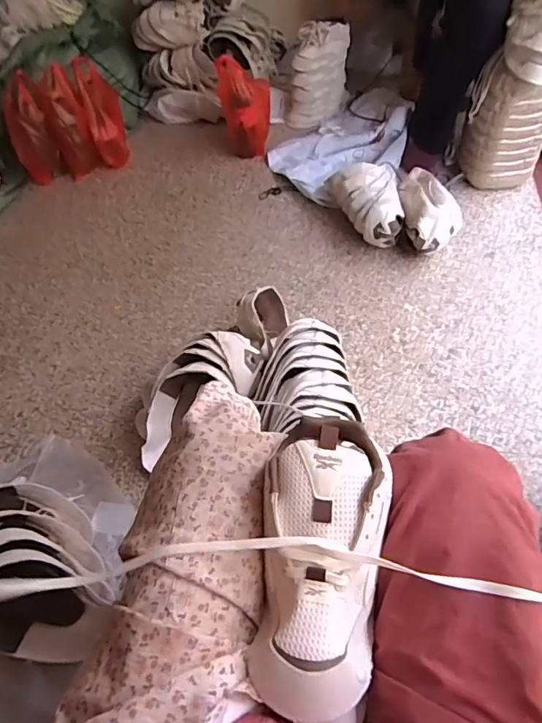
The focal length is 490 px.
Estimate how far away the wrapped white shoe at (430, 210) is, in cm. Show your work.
Edges: (424, 170), (424, 253)
Actual size parallel to the image plane ≈ 20.6 cm
Size in pixels = 253 - 170 = 83 px
Depth = focal length · actual size / size in pixels = 490 · 20.6 / 83 = 121.6 cm
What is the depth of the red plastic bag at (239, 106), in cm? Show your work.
Edges: (233, 57), (244, 157)
Actual size parallel to the image plane ≈ 31.0 cm
Size in pixels = √((244 - 233)² + (157 - 57)²) = 101 px
Depth = focal length · actual size / size in pixels = 490 · 31.0 / 101 = 150.4 cm
